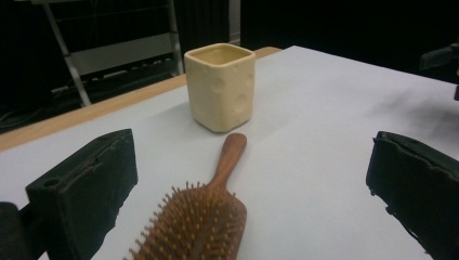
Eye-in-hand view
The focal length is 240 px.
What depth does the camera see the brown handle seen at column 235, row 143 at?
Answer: 31.8 cm
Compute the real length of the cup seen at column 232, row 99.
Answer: 14.0 cm
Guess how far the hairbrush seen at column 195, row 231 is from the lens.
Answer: 20.3 cm
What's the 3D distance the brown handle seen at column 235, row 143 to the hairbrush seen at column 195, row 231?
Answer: 14.0 cm
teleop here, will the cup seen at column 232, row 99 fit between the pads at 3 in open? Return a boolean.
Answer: false
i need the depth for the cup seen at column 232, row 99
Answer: 33.3 cm
